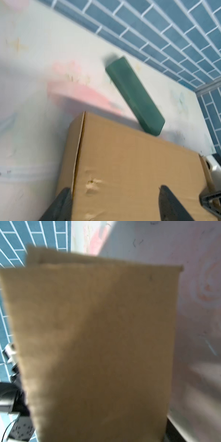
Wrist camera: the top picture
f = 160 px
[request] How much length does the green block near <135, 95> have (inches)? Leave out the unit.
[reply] 7.8
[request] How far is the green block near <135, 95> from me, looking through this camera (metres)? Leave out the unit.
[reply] 0.380
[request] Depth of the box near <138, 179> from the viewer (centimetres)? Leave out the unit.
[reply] 22.1
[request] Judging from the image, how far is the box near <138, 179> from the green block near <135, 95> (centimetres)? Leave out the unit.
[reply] 19.6
